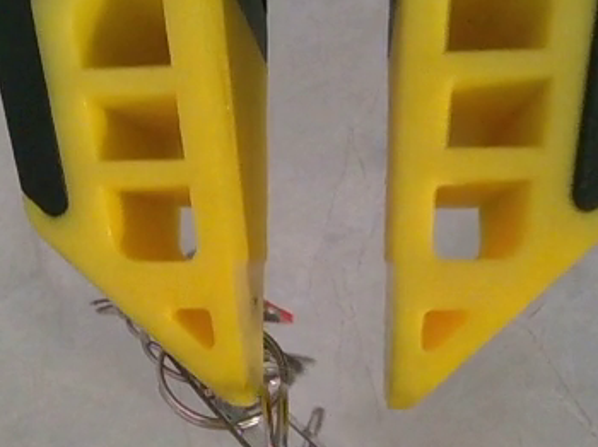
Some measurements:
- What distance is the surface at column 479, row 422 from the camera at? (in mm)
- approximately 307 millimetres
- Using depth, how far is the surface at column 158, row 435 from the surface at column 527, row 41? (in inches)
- approximately 12.5 inches
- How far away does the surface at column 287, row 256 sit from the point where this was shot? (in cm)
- approximately 36.3 centimetres
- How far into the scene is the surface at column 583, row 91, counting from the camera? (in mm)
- approximately 72 millimetres
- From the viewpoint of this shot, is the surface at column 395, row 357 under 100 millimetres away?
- yes
